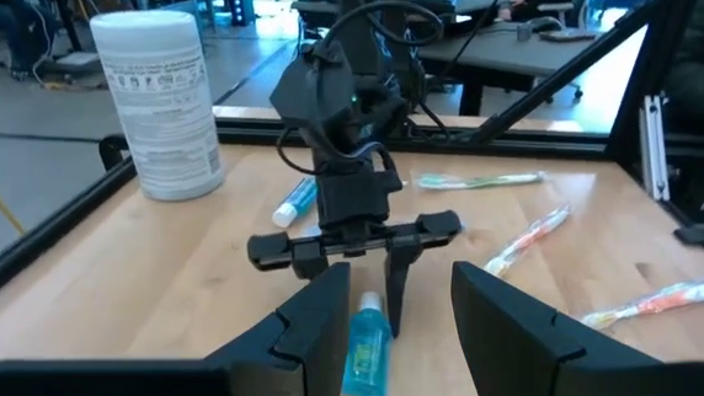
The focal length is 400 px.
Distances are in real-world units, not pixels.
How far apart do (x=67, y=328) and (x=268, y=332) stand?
0.368m

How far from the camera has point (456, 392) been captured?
0.942 feet

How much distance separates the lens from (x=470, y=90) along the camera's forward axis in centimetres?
101.0

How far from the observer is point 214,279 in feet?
1.285

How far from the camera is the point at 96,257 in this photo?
0.422 meters

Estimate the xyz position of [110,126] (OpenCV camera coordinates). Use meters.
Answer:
(-1.745, -0.519, 2.918)

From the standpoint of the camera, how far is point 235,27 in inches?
206.71

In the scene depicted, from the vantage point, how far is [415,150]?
63.0 centimetres

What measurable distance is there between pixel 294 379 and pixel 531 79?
955mm

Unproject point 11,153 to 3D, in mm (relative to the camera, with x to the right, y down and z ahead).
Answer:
(-2142, -282, 2553)

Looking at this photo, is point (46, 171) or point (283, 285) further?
point (46, 171)

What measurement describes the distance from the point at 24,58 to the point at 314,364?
4753 mm

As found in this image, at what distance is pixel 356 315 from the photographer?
32.7cm

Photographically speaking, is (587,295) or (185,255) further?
(185,255)

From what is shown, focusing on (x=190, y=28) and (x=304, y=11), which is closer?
(x=190, y=28)

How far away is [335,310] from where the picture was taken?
0.078 meters

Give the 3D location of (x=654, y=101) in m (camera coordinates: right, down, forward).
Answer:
(0.431, -0.138, 0.554)

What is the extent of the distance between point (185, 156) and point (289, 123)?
0.248 metres

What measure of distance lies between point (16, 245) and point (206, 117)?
0.236 m

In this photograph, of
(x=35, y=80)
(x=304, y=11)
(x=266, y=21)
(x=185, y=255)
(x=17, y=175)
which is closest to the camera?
(x=185, y=255)

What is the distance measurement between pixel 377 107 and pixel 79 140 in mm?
2928

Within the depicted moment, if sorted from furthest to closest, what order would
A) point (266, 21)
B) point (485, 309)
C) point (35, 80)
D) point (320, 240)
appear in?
point (266, 21), point (35, 80), point (320, 240), point (485, 309)

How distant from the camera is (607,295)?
1.203 ft
